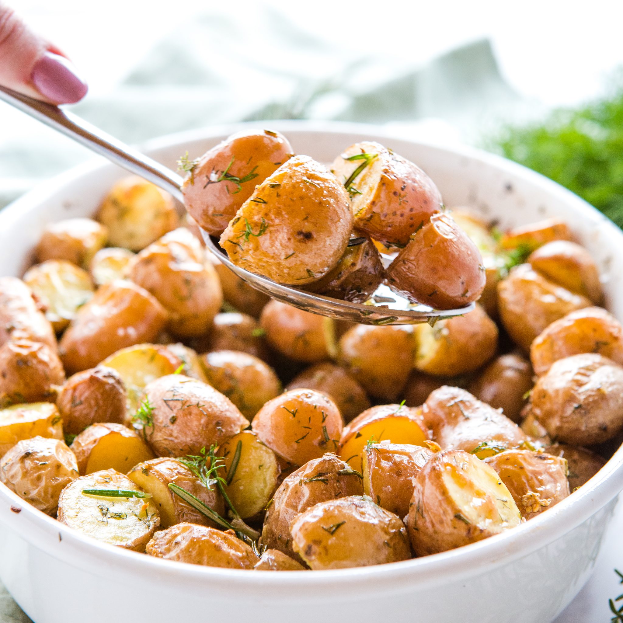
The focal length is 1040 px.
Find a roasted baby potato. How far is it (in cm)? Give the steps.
Location: (292, 224)
Endpoints: (243, 268), (338, 182)
Span in pixels = sqrt((338 - 243)^2 + (268 - 182)^2) = 128 px
Physical span ≈ 3.7 cm
Distance = focal length * physical span / span in pixels = 1040 * 3.7 / 128 = 30.1 cm
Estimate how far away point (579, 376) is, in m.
0.335
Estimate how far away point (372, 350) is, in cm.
38.5
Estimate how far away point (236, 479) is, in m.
0.314
